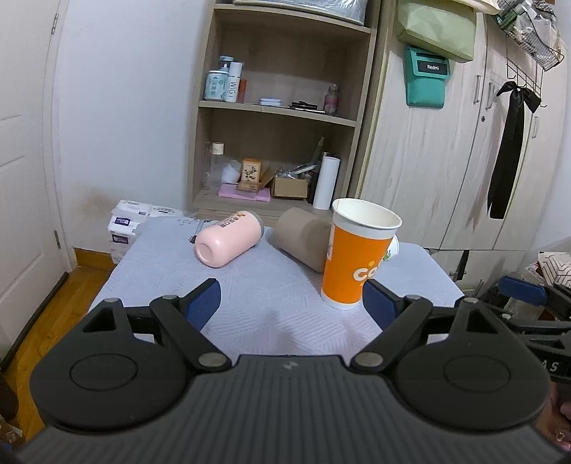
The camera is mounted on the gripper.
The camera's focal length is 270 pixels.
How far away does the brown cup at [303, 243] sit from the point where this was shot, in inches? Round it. 16
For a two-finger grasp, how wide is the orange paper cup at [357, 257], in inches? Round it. 3
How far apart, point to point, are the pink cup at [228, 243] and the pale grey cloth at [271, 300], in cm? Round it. 10
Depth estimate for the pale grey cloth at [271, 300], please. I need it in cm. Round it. 34
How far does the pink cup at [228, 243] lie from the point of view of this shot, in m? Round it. 0.38
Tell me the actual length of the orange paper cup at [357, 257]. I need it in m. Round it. 0.14
